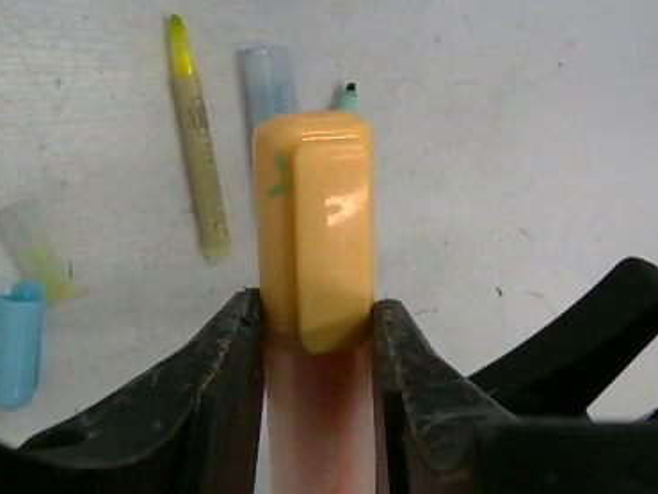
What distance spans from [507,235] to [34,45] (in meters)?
0.308

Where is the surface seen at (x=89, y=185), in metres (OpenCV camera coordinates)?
(-0.096, -0.025, 0.281)

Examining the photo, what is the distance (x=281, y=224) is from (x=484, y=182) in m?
0.332

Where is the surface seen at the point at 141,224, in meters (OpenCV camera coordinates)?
(-0.079, -0.010, 0.297)

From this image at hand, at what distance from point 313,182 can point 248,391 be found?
1.49 inches

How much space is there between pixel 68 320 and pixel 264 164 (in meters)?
0.187

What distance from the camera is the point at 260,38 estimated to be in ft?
1.070

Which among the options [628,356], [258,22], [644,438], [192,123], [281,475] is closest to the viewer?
[644,438]

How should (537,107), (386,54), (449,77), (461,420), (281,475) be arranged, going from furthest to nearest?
(537,107) → (449,77) → (386,54) → (281,475) → (461,420)

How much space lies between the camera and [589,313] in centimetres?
20.3

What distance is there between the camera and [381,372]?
4.10 inches

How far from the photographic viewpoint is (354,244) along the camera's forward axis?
13.1cm

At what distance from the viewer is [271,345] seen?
0.452 feet

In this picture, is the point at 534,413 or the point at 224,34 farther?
the point at 224,34

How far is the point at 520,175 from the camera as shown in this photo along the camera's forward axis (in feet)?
1.514

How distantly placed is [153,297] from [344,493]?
0.178m

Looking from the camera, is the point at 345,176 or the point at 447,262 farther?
the point at 447,262

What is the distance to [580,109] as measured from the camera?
1.646 feet

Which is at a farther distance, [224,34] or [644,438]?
[224,34]

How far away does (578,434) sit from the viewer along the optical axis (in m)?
0.034

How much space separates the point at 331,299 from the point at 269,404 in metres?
0.029

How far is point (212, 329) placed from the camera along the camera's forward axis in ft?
0.401

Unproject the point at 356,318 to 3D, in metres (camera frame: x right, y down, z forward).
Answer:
(0.005, 0.014, 0.135)
